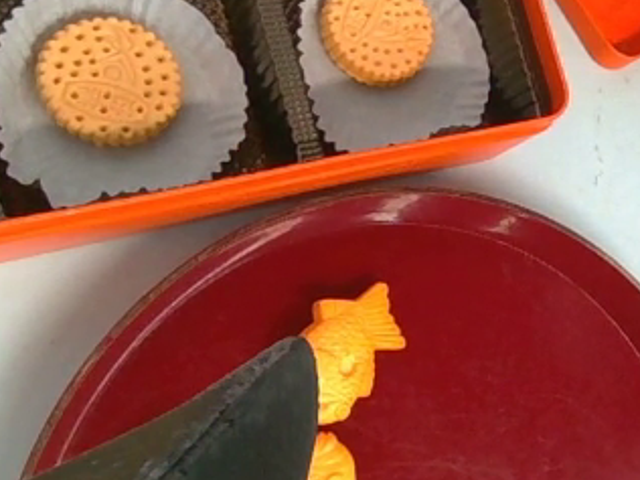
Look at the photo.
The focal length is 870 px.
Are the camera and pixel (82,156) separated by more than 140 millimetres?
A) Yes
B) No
A)
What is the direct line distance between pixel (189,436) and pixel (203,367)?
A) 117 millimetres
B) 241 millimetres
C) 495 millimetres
B)
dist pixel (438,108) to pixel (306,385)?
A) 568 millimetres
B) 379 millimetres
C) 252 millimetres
C)
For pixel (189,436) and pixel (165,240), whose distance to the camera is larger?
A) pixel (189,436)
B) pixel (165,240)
B)
